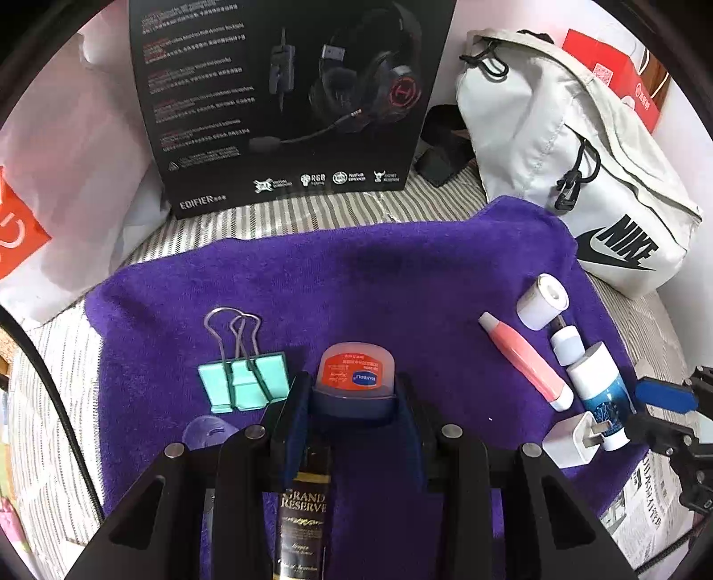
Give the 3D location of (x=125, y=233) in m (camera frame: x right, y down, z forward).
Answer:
(-0.173, -0.058, 0.149)

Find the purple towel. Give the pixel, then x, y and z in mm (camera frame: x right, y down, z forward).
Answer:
(402, 275), at (31, -21, 168)

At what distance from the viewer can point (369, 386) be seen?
10.6 centimetres

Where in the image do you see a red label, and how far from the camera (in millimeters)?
(357, 373), 109 millimeters

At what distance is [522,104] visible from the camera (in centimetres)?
14.5

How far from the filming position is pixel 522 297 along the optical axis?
0.170 m

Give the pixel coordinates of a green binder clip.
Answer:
(243, 387)

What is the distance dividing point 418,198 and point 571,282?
158mm

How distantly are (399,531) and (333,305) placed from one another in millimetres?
128

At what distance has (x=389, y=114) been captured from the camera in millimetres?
165

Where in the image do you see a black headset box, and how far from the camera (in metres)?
(286,101), 0.138 metres

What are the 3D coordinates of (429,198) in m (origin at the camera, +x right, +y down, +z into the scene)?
(0.074, -0.106, 0.238)

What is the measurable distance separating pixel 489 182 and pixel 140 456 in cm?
34.0

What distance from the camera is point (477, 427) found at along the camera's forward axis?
129 mm

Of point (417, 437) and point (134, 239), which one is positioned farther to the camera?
point (134, 239)

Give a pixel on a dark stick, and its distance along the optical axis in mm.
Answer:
[304,514], 92 mm

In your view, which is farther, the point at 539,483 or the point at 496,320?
the point at 496,320

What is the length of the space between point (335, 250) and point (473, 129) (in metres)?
0.202

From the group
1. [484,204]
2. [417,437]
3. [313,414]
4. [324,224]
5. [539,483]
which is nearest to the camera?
[539,483]

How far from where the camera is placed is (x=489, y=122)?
7.26 inches

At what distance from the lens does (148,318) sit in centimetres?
11.7

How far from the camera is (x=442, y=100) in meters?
0.234
